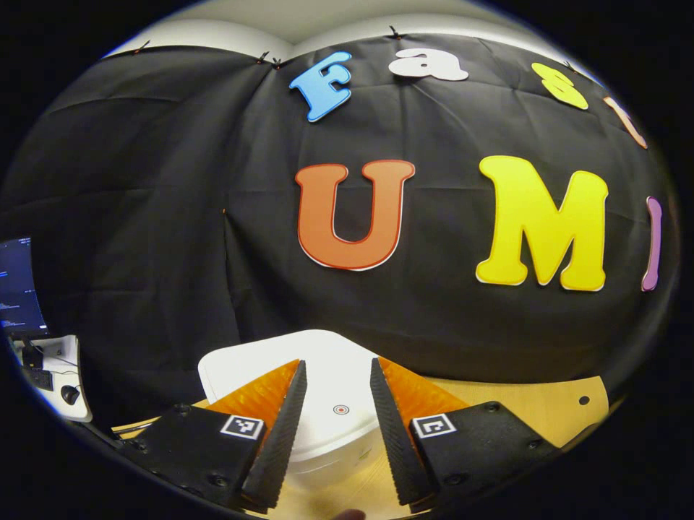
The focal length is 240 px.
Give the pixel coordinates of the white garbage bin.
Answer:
(316,375)

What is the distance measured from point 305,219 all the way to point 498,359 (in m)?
0.614

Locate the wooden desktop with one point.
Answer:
(533, 412)

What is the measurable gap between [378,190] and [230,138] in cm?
57.6

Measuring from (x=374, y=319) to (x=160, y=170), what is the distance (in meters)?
0.786

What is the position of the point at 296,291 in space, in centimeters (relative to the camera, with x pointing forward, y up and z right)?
(60.7, -9.6, -13.8)

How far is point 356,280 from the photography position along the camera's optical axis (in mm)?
529

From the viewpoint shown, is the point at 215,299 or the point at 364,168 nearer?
the point at 364,168

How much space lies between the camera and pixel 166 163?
1.594 feet

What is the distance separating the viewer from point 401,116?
0.457 metres

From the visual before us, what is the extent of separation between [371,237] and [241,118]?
69.4 centimetres

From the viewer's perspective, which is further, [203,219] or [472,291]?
[203,219]

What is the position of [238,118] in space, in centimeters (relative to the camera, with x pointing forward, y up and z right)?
(61.7, 58.2, -38.5)

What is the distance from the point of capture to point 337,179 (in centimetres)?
52.3

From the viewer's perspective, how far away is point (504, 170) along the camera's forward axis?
35.5 centimetres

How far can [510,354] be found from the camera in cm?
38.7

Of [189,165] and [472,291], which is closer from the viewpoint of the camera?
[472,291]

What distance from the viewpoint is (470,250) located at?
1.345ft

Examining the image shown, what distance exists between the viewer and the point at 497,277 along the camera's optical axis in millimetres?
389

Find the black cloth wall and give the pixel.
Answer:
[135, 216]
